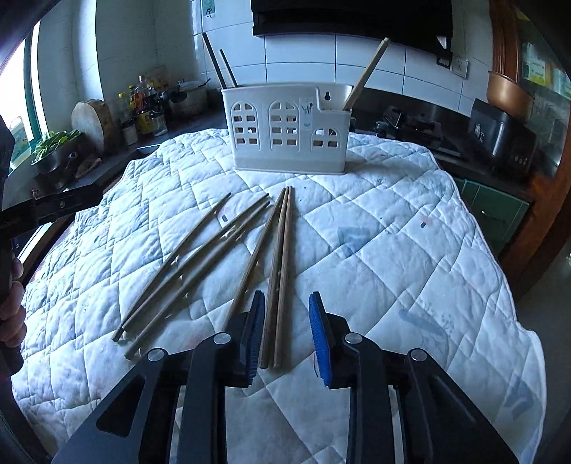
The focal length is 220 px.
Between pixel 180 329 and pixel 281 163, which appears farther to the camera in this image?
pixel 281 163

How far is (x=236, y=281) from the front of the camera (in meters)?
0.199

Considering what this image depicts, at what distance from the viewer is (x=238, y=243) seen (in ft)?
0.765

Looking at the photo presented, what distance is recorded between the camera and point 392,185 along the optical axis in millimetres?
312

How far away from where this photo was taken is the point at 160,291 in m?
0.185

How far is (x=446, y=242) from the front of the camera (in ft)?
0.730

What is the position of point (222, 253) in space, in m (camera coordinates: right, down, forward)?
(-0.064, 0.011, 0.223)

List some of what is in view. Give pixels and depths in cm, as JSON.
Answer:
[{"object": "utensil holder", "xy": [286, 132], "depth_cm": 29.7}]

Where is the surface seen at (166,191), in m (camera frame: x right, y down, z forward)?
(-0.199, -0.088, 0.328)

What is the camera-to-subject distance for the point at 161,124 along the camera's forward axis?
0.708m

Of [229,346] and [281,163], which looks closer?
[229,346]

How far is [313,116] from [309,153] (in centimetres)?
6.0

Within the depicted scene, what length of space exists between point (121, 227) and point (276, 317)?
0.273 metres

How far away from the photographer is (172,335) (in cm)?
15.8

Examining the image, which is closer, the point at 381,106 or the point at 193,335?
the point at 193,335

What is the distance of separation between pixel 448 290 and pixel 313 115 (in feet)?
0.913

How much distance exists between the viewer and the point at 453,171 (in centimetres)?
48.5
